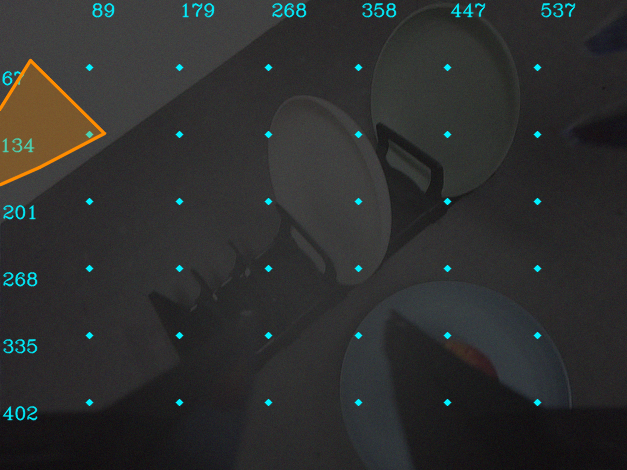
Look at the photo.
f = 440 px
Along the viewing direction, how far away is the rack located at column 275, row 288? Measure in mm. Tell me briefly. 530 millimetres or so.
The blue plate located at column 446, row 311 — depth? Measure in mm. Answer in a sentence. That's 455 millimetres.
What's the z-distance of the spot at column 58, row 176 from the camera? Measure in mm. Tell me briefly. 764 millimetres.
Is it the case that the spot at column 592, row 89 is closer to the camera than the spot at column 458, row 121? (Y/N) N.
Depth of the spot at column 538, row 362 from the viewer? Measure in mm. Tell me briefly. 404 millimetres or so.
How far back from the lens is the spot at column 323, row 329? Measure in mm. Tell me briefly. Depth: 498 millimetres.
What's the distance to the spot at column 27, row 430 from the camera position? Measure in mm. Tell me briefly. Estimated at 54 millimetres.
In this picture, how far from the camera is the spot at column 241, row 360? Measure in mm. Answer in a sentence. Its depth is about 110 millimetres.
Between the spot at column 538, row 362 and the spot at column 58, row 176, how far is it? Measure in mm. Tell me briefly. Straight line: 770 millimetres.
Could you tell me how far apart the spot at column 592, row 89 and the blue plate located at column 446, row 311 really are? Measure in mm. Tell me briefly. Roughly 353 millimetres.
